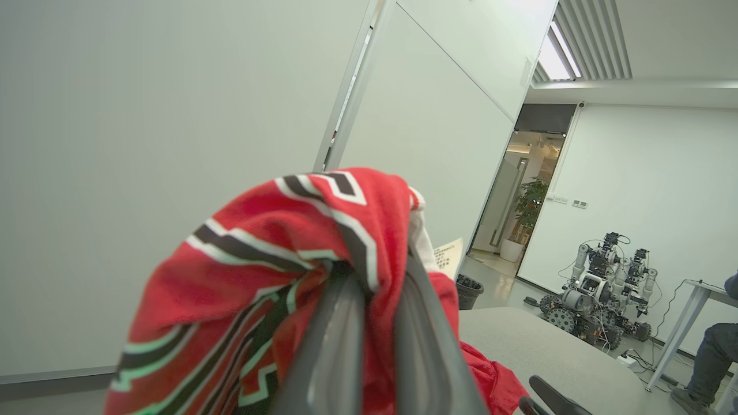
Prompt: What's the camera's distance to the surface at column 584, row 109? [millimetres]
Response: 3992 mm

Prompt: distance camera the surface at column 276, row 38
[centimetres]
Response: 67.2 cm

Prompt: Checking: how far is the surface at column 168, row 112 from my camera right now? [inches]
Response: 22.7 in

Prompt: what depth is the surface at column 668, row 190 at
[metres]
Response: 3.175 m

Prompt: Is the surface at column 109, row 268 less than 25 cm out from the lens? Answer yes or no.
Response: No

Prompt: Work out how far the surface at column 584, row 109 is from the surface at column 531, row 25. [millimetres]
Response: 3462 mm

